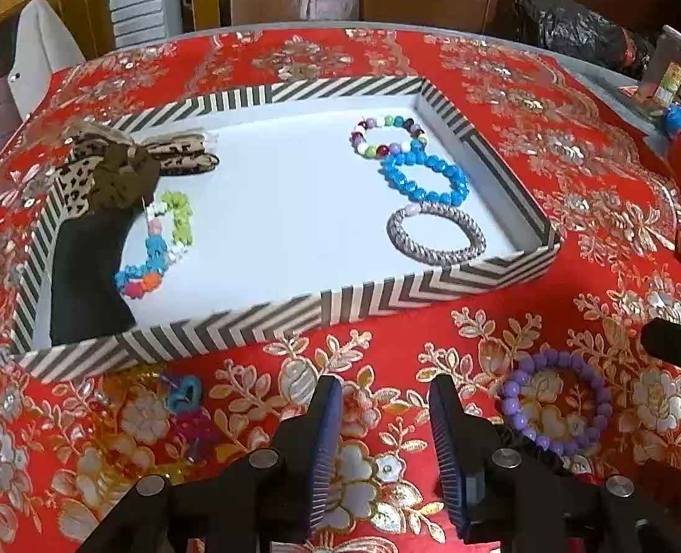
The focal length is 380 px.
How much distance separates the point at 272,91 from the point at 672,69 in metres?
0.602

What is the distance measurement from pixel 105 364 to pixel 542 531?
201 mm

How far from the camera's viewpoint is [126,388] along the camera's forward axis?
17.8 cm

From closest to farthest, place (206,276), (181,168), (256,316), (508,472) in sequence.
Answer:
(508,472) < (256,316) < (206,276) < (181,168)

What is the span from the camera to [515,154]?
1.049 ft

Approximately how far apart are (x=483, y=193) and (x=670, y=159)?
0.973 ft

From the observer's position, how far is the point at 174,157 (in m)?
0.275

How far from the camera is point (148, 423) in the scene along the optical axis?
0.168 m

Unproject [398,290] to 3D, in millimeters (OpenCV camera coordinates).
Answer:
(29, 7, 187)

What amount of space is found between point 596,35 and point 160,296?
1.018 meters

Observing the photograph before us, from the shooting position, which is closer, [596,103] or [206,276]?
[206,276]

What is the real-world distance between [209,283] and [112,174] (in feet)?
0.396

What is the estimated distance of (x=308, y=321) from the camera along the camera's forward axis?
0.621 ft

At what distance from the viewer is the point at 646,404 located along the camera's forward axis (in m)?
0.171

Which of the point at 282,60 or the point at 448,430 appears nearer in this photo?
the point at 448,430

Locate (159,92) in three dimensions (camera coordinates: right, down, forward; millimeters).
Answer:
(-224, -220, 385)

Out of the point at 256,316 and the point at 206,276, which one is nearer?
the point at 256,316

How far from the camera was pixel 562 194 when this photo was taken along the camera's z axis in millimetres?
287

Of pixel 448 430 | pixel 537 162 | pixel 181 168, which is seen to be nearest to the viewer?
pixel 448 430

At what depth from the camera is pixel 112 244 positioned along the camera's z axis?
0.697 feet

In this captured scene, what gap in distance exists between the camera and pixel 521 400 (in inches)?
7.06

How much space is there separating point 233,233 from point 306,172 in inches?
3.03

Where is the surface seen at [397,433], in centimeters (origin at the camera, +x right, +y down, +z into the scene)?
(2.6, 7.6, 17.1)
